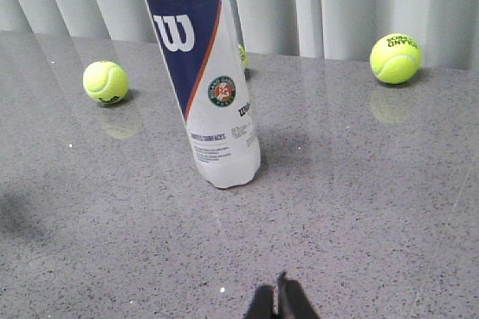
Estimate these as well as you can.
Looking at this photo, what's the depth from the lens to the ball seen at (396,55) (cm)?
57 cm from the camera.

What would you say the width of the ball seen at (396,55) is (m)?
Somewhere near 0.07 m.

